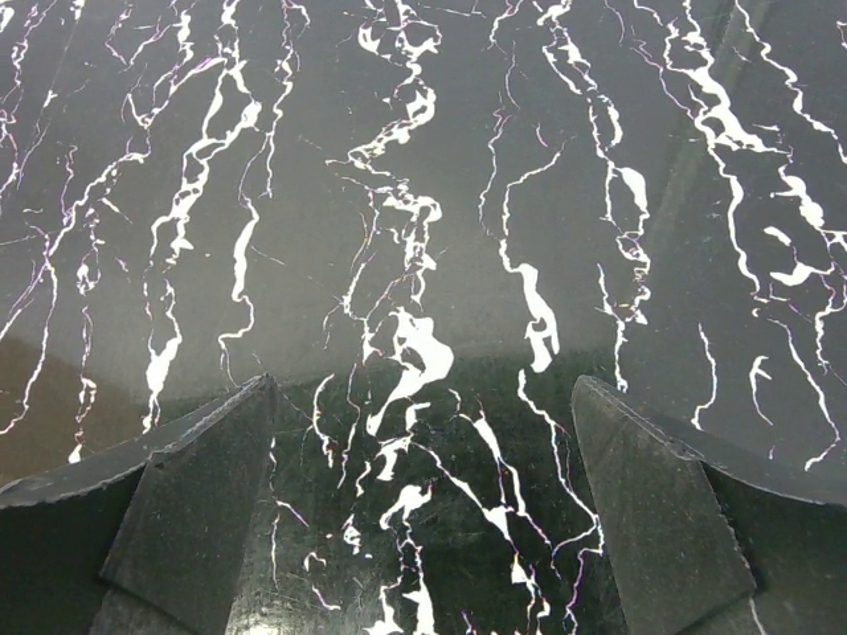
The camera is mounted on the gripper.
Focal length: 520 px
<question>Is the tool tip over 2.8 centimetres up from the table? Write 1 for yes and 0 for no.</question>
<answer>1.</answer>
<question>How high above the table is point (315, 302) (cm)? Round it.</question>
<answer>0 centimetres.</answer>
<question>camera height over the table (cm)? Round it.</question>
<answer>21 centimetres.</answer>
